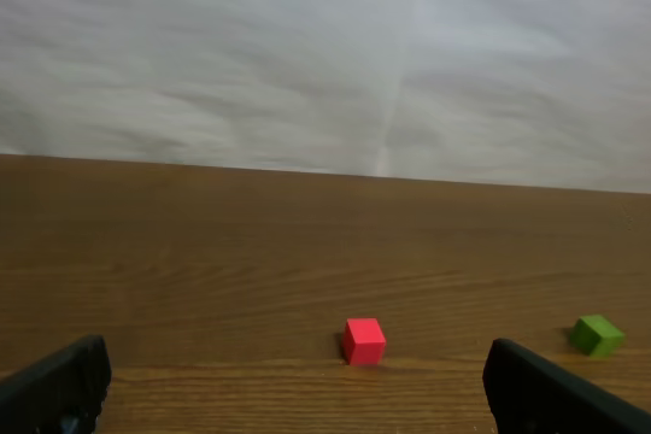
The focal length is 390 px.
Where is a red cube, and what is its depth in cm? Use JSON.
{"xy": [363, 336], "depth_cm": 31.2}
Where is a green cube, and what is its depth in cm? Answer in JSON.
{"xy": [596, 336], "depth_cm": 35.4}
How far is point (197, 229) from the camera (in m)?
0.47
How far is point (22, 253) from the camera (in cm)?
39.5
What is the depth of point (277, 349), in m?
0.33
